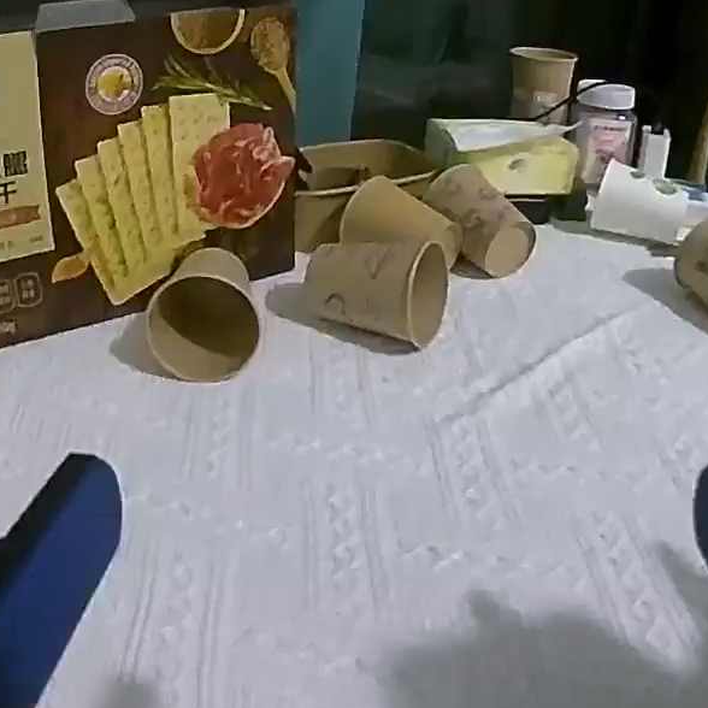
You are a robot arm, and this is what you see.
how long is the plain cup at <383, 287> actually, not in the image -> 10.4 cm.
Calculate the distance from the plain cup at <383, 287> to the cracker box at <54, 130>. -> 24.3 cm.
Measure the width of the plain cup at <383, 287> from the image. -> 6.0 cm.
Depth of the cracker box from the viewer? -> 44.3 cm.
